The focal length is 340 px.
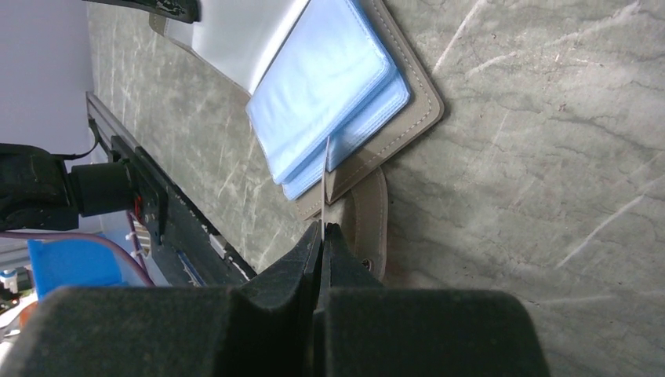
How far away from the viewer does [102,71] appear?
51.5cm

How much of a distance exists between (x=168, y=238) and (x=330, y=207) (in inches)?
11.46

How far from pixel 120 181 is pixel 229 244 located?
0.22 meters

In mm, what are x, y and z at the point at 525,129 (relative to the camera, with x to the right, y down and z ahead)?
(61, -19, 111)

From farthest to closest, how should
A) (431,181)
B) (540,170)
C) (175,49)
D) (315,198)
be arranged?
(175,49) → (315,198) → (431,181) → (540,170)

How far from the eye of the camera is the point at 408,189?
0.481ft

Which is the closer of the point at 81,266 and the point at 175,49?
the point at 175,49

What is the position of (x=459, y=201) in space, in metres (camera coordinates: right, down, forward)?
(0.046, 0.006, 0.131)

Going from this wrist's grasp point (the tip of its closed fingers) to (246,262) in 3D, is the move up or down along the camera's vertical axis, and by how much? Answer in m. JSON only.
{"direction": "down", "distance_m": 0.041}

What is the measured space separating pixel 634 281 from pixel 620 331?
1.6 cm

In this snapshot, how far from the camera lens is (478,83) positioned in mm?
119

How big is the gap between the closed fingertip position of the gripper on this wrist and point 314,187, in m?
0.03

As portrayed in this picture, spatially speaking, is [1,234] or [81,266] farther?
[81,266]

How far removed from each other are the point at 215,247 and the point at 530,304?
0.26 meters

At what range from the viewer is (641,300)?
9.5 cm

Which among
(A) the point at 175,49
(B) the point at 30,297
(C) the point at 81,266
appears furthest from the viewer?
(B) the point at 30,297

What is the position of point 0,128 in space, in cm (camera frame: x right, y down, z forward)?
(-55.2, -9.5, 55.0)

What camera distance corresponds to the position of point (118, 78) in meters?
0.45

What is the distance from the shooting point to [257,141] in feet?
0.75

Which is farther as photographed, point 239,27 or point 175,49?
point 175,49

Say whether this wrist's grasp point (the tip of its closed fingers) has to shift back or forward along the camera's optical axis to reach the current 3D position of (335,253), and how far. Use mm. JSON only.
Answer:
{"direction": "back", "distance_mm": 46}

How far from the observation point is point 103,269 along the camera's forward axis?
1.985ft

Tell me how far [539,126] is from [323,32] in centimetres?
9.5

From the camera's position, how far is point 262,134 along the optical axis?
0.629 feet

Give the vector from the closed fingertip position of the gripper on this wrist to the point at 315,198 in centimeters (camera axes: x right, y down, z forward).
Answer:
(-0.6, -1.3, 2.8)

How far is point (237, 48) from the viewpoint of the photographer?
0.620ft
